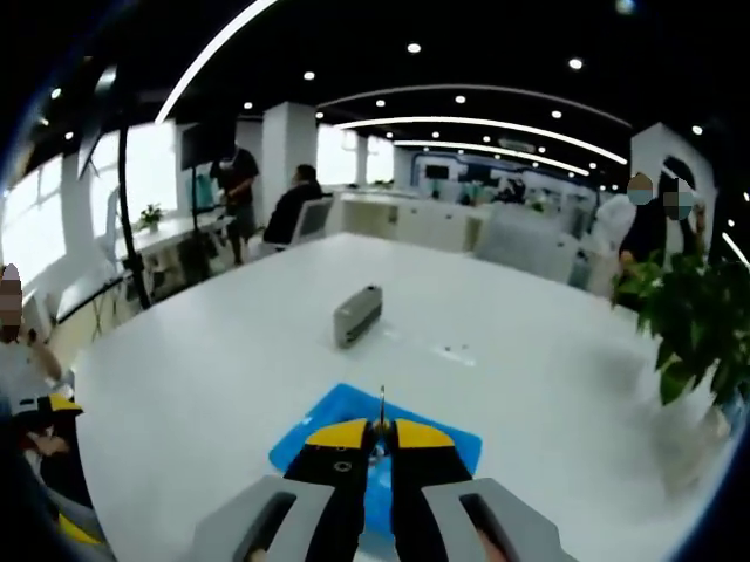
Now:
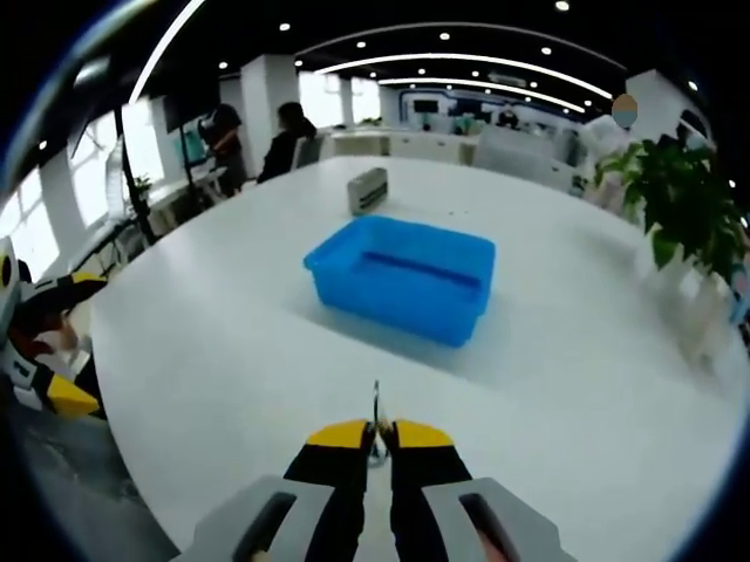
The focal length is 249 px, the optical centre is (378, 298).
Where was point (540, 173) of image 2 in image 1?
[545, 252]
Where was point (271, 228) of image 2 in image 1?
[252, 344]
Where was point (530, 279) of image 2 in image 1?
[517, 449]
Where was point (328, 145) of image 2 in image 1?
[337, 207]
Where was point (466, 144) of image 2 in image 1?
[473, 218]
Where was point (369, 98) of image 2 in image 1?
[384, 159]
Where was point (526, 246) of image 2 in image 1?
[523, 396]
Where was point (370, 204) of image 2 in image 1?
[359, 335]
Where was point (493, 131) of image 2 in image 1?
[501, 209]
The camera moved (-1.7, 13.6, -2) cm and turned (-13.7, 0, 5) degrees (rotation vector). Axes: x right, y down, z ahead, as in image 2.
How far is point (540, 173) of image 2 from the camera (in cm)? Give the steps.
In image 1: (545, 252)
Lens distortion: too large to triangulate
Depth by eye: about 108.7 cm
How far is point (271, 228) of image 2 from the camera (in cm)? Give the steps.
In image 1: (252, 344)
Lens distortion: too large to triangulate
Depth by eye: about 42.3 cm
